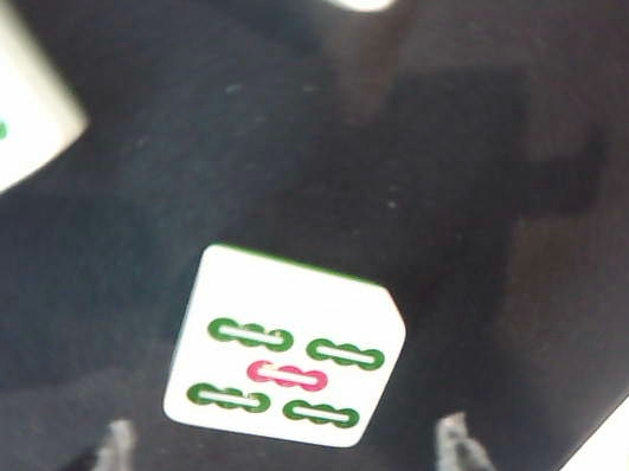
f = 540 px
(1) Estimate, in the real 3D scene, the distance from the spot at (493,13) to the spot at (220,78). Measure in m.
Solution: Approximately 0.058 m
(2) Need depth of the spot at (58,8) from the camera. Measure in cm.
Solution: Approximately 10.3 cm
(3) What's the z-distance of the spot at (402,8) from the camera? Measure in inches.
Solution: Approximately 4.3 in
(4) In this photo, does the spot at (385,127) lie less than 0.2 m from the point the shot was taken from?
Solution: Yep
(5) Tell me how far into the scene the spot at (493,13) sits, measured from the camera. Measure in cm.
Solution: Approximately 11.2 cm
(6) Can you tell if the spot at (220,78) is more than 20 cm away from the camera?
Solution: Nope
